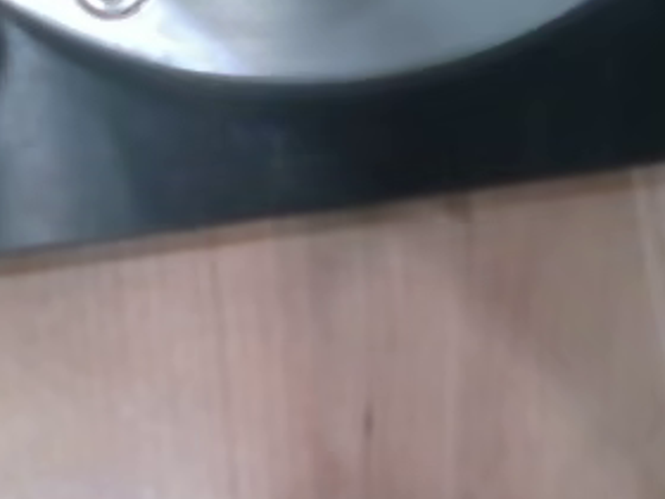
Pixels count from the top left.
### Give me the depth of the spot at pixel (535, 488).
Approximately 168 millimetres.

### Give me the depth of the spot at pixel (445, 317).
Approximately 171 millimetres.

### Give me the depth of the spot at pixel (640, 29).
Approximately 169 millimetres.

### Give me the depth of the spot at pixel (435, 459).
Approximately 169 millimetres.

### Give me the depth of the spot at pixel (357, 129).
Approximately 170 millimetres.

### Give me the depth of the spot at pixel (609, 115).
Approximately 168 millimetres.

